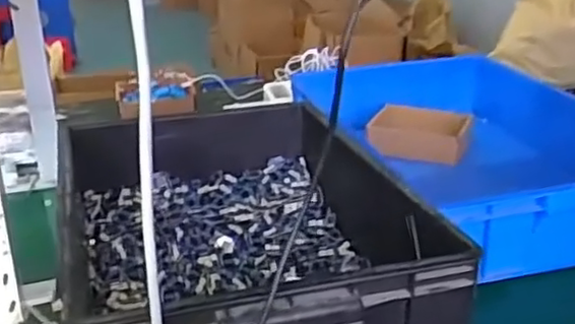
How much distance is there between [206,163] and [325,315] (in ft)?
1.52

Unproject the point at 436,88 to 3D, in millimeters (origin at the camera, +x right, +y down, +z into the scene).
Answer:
(306, -151, 1399)

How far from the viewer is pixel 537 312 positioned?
1737 millimetres

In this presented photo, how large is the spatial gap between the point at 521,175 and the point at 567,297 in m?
0.61

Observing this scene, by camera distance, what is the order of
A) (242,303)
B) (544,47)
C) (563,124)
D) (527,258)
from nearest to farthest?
(242,303) → (527,258) → (563,124) → (544,47)

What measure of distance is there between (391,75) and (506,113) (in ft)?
0.82

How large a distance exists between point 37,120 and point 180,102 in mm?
431

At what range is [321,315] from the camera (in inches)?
21.31

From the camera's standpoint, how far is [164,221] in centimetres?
89.3

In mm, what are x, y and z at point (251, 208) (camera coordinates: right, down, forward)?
(-49, 63, 922)

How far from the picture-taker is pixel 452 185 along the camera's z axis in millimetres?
1218

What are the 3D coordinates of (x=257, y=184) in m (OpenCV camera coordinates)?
(-0.043, 0.031, 0.954)

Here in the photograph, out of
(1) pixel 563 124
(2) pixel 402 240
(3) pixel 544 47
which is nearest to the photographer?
(2) pixel 402 240

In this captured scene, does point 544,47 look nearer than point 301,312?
No

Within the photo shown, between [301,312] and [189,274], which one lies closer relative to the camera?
[301,312]

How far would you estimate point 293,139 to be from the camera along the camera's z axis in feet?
3.18

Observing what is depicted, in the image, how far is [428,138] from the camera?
1.22 metres

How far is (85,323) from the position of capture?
486mm

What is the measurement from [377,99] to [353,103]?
0.05 metres

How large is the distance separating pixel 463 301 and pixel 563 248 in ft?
1.21

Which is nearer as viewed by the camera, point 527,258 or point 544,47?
point 527,258

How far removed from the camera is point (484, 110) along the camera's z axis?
1374mm

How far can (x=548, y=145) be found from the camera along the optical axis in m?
1.26
